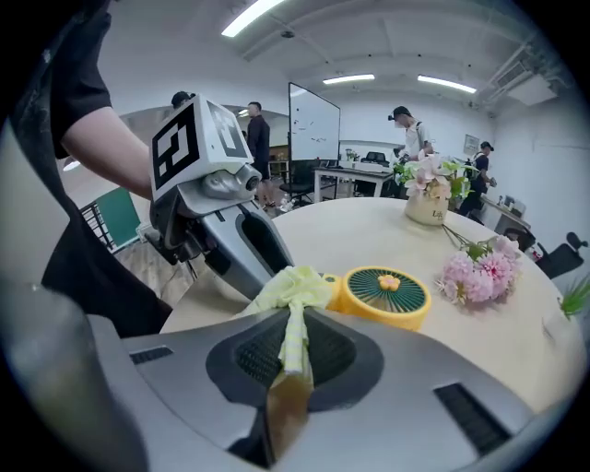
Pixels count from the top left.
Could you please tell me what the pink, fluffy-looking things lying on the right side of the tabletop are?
Pink flowers
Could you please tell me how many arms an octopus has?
An octopus has eight arms.
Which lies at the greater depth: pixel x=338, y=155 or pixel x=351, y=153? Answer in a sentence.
That would be pixel x=338, y=155.
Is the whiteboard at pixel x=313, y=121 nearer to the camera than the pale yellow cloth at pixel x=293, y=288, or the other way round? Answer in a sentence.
The pale yellow cloth is nearer.
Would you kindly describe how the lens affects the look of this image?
A wide fisheye lens bends the scene and leaves the corners dark.
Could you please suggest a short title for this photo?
Robot gripper at a round table
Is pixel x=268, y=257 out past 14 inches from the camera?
Nope
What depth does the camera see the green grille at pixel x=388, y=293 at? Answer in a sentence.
Its depth is about 4.0 inches.
